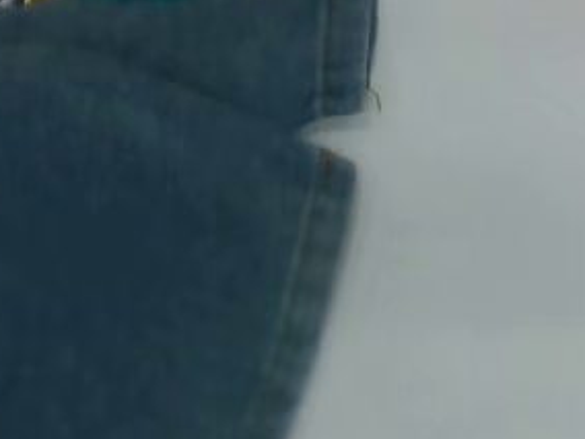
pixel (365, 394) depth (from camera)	444 mm
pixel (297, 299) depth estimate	458 mm
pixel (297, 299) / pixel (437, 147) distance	81 mm
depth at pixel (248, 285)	461 mm
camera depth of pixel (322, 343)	452 mm
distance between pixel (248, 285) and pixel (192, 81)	90 mm
